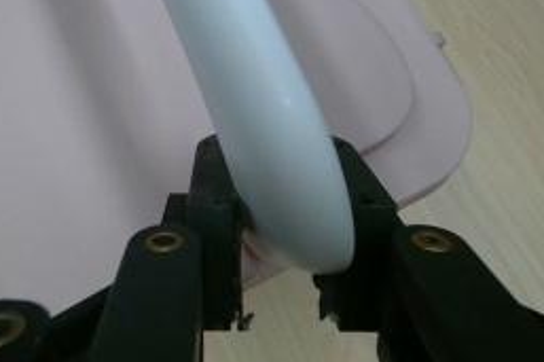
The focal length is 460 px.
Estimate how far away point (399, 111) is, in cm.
14.8
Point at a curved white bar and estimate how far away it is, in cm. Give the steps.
Pixel: (250, 79)
Endpoints: (202, 89), (290, 53)
Size in the image = sqrt((290 - 202)^2 + (89 - 53)^2) = 95 px
Physical size: about 1.4 cm
Depth = focal length * physical size / size in the image = 460 * 1.4 / 95 = 6.8 cm
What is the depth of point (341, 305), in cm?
7.8
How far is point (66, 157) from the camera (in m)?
0.113
